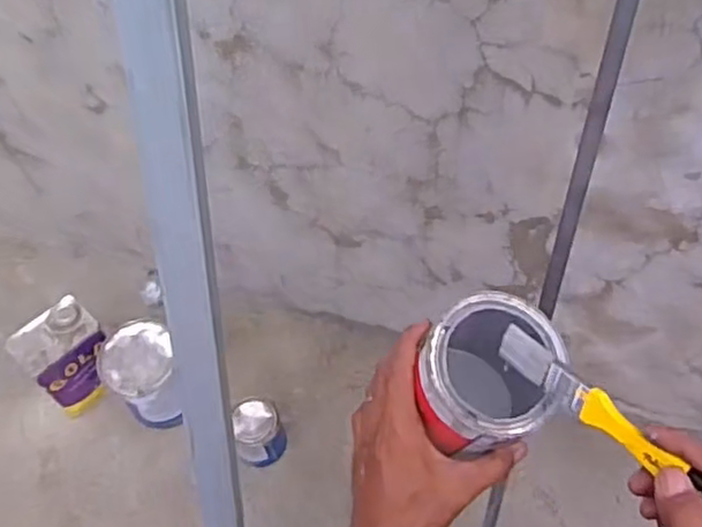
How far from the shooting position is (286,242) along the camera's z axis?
1575mm

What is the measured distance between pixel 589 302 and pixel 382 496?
89.1 centimetres

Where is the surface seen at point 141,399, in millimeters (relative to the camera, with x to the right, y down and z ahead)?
(-406, 265, 1508)

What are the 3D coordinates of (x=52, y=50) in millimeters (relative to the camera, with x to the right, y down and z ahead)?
(-463, -333, 1207)

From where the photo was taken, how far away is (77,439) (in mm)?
1664

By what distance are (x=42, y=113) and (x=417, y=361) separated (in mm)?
1119

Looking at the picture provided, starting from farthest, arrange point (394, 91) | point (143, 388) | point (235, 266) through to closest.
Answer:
point (235, 266), point (143, 388), point (394, 91)

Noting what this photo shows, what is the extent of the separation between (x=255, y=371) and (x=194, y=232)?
1.105m

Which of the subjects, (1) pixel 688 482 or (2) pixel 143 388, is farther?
(2) pixel 143 388

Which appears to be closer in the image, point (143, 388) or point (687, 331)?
point (687, 331)

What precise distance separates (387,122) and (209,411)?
457 mm

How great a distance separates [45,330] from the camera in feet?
4.900

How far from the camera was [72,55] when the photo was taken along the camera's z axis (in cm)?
118.5

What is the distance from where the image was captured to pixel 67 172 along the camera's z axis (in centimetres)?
160.5

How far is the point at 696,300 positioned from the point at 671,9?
0.575 metres

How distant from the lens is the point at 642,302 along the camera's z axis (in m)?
1.206

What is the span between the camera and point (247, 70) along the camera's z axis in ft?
3.485

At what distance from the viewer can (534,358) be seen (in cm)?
51.5

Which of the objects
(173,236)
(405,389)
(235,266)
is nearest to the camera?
(405,389)

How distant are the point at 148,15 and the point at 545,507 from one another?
4.160 ft

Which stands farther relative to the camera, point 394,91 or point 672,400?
point 672,400

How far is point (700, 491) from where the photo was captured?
41.3 centimetres

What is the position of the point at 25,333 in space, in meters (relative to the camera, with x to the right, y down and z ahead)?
(-0.614, 0.133, 1.484)
